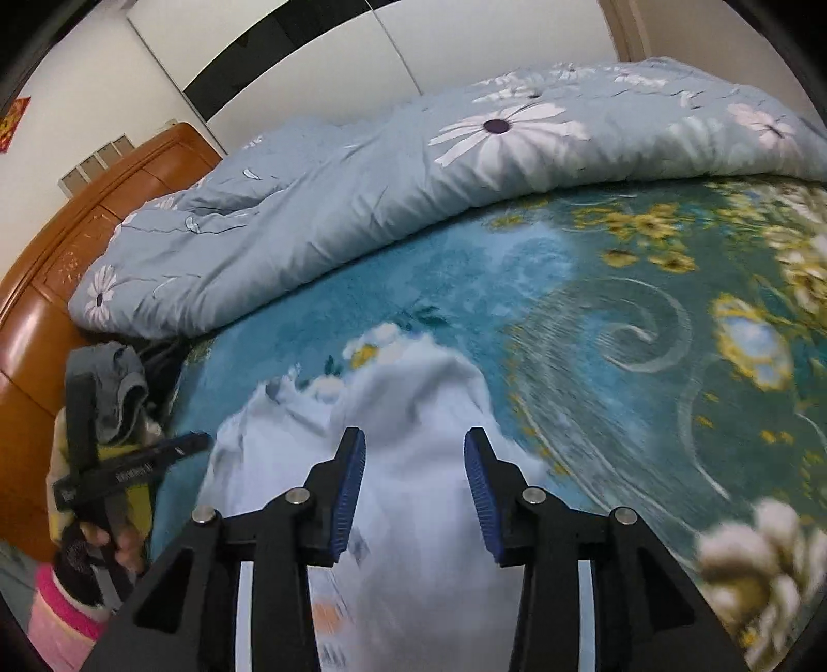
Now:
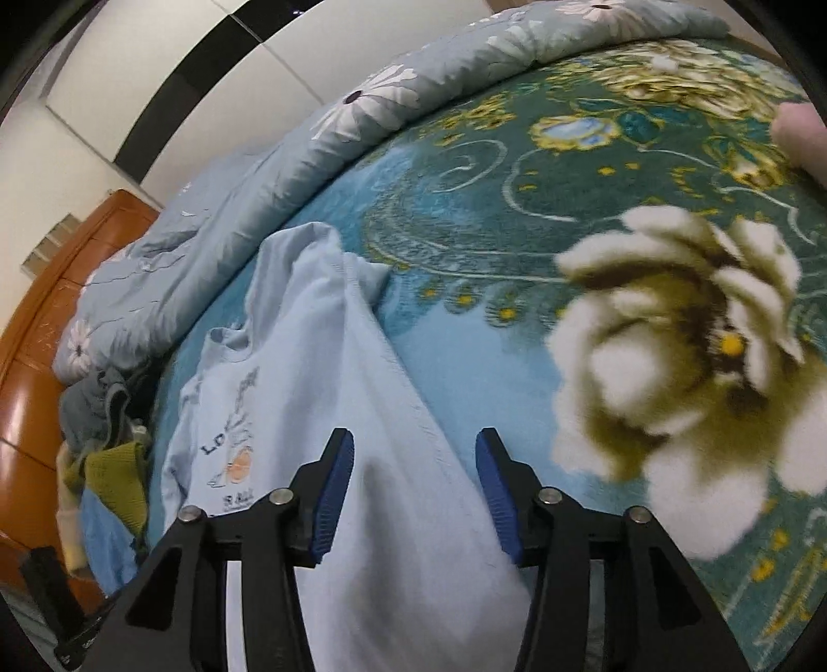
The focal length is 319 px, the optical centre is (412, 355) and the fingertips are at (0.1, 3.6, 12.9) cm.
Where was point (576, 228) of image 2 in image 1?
[727, 509]
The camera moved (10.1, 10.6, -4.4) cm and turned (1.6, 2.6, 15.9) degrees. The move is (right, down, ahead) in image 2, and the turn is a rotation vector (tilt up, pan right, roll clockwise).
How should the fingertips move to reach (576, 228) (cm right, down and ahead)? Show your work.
Match in image 1: (727, 509)
Lens distortion: too large to triangulate
Depth ≈ 14.4 cm
Right of the camera ≈ 8.7 cm
Down from the camera ≈ -6.8 cm
Offset = (right, down, depth) - fingertips = (8.7, -6.8, 14.4) - (0.1, 3.6, 12.9) = (8.6, -10.4, 1.5) cm
Between the fingers? no
